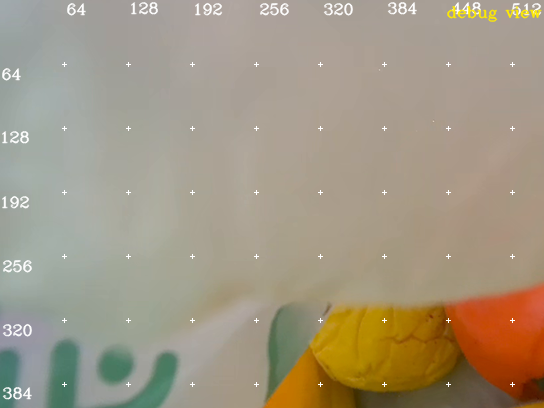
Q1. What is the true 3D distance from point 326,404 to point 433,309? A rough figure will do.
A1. 0.06m

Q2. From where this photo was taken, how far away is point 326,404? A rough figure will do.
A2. 0.18m

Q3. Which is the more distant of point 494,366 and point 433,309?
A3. point 433,309

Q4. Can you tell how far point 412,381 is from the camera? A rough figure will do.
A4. 0.16m

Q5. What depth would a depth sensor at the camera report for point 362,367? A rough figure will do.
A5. 0.16m

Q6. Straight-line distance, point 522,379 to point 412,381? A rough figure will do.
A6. 0.05m

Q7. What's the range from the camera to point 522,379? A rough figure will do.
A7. 0.12m

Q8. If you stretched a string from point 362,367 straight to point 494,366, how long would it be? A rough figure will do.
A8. 0.05m

